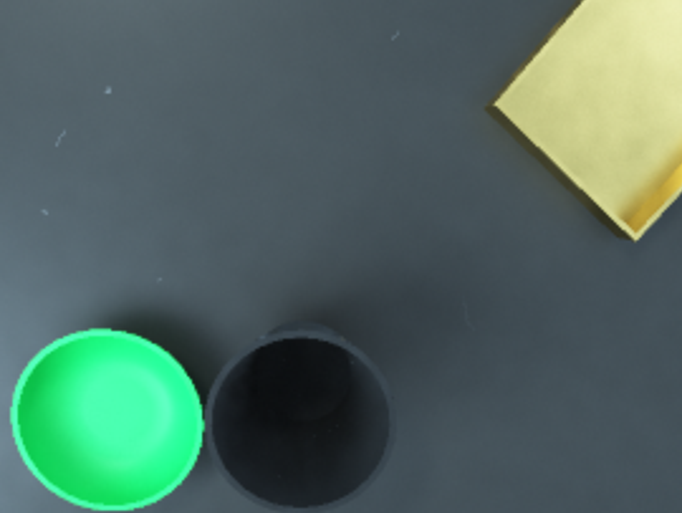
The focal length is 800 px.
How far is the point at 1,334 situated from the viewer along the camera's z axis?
16.27 inches

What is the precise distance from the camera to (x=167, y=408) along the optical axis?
1.363 ft

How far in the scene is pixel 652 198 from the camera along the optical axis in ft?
1.36

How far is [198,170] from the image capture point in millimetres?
410

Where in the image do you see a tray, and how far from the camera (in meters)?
[678,41], 0.411 meters

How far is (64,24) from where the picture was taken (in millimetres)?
402

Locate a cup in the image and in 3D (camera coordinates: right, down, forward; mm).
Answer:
(301, 420), at (-21, 88, 419)

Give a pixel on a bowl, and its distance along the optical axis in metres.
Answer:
(107, 420), 0.415 metres
